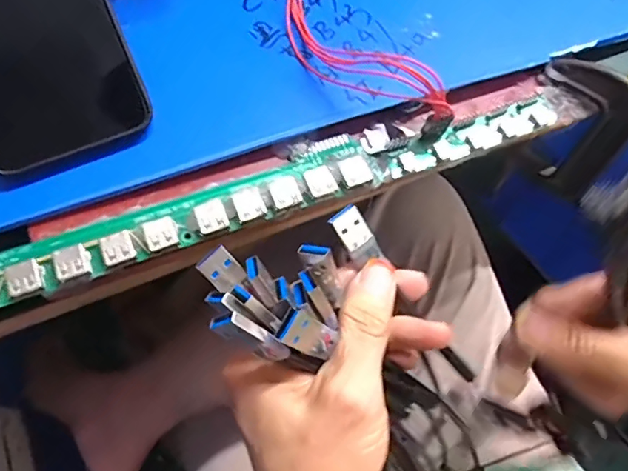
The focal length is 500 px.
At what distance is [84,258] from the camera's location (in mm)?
211

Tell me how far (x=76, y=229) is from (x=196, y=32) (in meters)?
0.124

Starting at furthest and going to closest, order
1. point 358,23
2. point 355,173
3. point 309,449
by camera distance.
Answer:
1. point 358,23
2. point 355,173
3. point 309,449

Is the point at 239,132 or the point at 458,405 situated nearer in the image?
the point at 239,132

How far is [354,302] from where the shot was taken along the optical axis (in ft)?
0.637

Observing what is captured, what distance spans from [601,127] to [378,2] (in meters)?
0.142

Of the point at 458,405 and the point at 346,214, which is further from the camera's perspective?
the point at 458,405

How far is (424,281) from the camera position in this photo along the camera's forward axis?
220 millimetres

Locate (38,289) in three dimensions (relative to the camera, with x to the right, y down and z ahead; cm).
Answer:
(-11.6, 2.3, 20.5)

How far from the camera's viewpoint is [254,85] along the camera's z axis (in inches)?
10.18

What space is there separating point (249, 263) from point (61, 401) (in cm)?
42.2

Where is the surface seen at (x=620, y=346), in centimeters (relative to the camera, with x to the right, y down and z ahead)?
(12.6, 4.5, 21.4)

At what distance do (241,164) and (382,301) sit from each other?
10.1 centimetres

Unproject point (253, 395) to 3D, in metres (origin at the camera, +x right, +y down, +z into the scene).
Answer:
(-0.022, 0.059, 0.185)

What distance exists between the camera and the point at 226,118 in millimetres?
251

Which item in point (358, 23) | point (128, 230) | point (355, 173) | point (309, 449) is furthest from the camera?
point (358, 23)

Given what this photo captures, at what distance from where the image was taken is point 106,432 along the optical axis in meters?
0.472

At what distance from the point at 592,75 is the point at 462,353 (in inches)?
8.72

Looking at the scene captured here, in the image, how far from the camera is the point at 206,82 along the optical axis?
0.257 metres

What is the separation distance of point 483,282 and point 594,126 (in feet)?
0.519

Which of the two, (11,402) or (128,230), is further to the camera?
(11,402)

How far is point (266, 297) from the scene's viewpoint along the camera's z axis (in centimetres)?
17.9

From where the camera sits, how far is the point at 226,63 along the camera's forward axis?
26.2 centimetres
